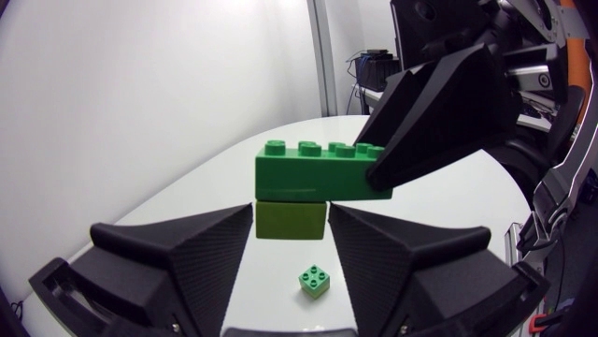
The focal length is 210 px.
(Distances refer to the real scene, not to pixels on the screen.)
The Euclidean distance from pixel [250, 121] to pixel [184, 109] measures 30.6 cm.
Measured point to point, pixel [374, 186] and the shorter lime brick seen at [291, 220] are 3.9 cm apart.
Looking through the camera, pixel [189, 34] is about 56.9 cm away.
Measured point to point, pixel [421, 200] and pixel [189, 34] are 81.0 cm apart.
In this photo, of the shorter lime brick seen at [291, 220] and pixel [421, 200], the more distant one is pixel [421, 200].
